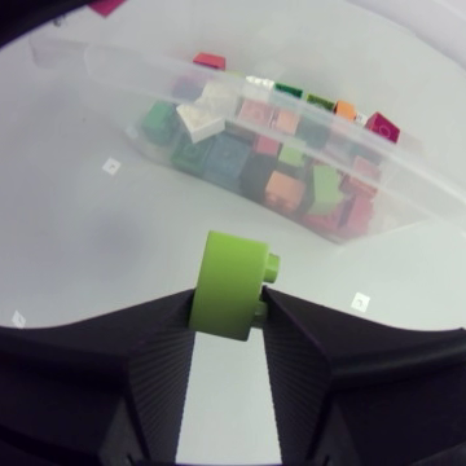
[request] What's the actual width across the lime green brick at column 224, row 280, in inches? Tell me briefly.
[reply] In reality, the lime green brick at column 224, row 280 is 0.7 in wide.
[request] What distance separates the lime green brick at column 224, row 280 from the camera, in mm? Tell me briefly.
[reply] The lime green brick at column 224, row 280 is at a depth of 81 mm.
